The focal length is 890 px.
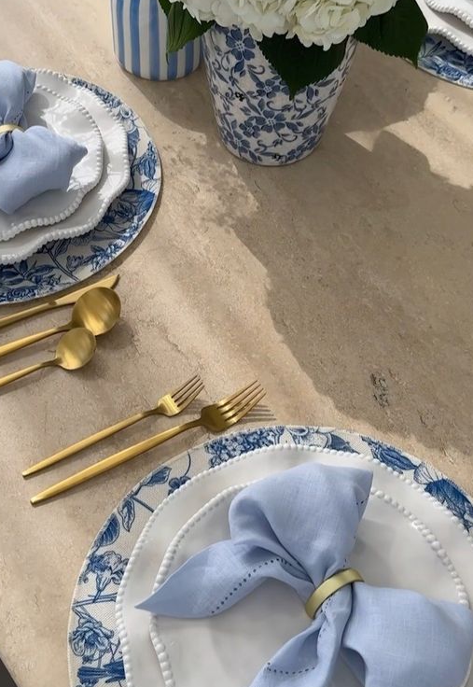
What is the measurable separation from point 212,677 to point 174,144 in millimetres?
609

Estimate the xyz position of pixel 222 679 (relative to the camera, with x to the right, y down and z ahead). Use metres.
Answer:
(-0.01, 0.24, 0.62)

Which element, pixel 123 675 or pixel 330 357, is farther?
pixel 330 357

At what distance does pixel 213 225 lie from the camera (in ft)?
3.12

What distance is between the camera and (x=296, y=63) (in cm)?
82

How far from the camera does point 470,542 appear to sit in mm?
707

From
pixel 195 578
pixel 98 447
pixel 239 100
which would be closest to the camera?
pixel 195 578

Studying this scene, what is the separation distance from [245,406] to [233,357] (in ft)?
0.20

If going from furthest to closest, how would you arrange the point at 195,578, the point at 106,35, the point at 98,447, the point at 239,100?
the point at 106,35, the point at 239,100, the point at 98,447, the point at 195,578

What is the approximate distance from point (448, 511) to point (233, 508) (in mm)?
180

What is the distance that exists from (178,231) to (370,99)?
0.31 m

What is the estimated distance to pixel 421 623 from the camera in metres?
0.61

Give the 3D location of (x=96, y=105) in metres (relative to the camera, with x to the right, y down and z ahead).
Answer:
(-0.16, -0.27, 1.00)

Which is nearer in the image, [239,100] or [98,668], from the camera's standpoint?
[98,668]

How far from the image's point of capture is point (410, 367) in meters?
0.85

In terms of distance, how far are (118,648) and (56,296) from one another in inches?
14.2

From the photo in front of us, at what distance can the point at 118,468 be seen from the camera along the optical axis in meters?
0.76

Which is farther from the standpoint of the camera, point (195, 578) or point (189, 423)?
point (189, 423)

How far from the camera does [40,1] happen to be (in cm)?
115

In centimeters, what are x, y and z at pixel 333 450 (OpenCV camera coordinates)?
(8, 9, 76)

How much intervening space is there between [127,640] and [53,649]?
0.06 metres

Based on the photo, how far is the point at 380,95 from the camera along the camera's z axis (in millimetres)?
1083

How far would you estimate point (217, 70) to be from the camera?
92 centimetres
